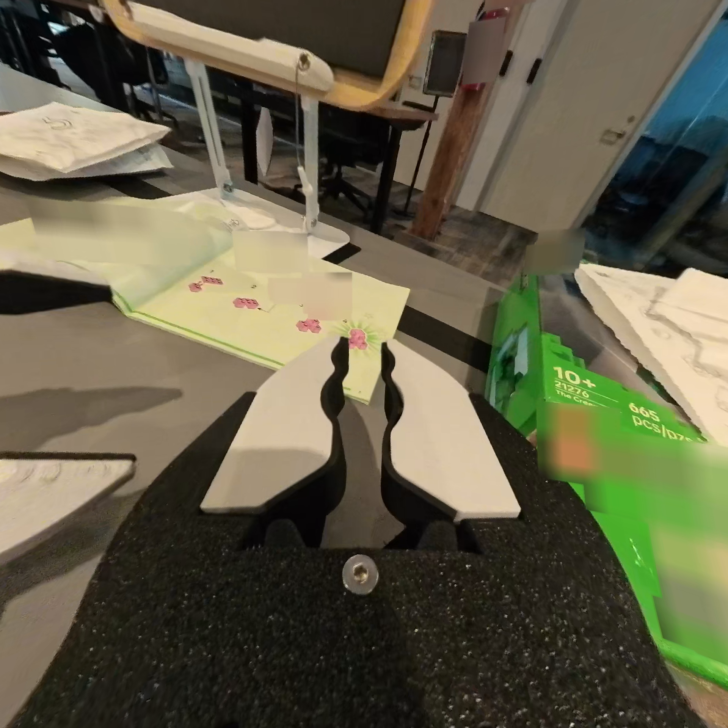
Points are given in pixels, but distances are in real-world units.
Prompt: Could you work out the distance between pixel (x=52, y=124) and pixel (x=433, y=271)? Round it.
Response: 49 centimetres.

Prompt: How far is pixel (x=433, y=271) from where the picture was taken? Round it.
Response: 41 centimetres.

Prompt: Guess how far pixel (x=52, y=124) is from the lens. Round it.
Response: 37 centimetres.

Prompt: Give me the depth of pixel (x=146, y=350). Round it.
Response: 22 centimetres.

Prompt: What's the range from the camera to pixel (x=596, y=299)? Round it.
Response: 22 centimetres.

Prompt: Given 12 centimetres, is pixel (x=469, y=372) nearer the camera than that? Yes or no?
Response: No.

